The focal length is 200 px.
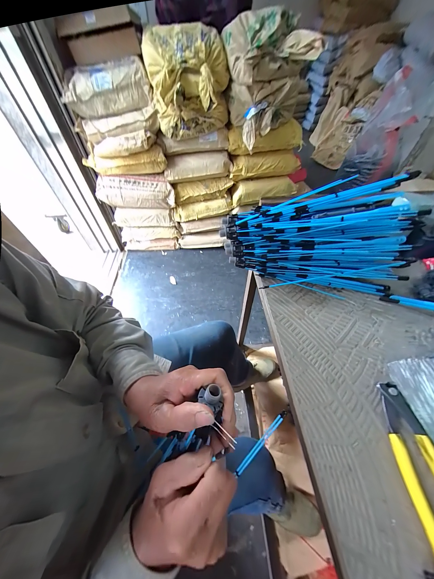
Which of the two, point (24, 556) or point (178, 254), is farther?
point (178, 254)

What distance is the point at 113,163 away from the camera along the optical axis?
107.9 centimetres

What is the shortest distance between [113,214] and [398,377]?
152.3 centimetres

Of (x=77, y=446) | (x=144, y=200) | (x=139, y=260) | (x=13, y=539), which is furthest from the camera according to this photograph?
(x=139, y=260)

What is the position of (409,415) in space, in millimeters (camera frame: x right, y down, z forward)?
(255, 167, 261)

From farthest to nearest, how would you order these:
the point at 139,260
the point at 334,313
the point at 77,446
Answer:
the point at 139,260 > the point at 334,313 > the point at 77,446

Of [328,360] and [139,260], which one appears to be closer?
[328,360]

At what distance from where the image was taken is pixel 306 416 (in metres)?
0.261

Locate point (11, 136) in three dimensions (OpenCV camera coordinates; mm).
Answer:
(-1194, -891, 1147)

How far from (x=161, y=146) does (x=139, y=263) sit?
2.502 feet

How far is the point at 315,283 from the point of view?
0.399 metres

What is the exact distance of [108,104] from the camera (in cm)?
94.1

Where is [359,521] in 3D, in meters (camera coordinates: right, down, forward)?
(0.148, 0.241, 0.205)

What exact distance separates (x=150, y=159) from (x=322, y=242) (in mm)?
1104

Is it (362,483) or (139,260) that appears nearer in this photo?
(362,483)

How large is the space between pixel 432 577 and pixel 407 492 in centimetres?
5.6

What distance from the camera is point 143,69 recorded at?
859mm

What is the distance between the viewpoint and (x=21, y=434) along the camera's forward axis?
0.499 feet

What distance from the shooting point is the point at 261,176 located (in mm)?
1265

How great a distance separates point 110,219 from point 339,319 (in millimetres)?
1445

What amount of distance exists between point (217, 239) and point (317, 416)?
138.0cm

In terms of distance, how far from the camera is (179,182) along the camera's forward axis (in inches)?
48.40

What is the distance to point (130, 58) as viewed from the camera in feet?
2.935
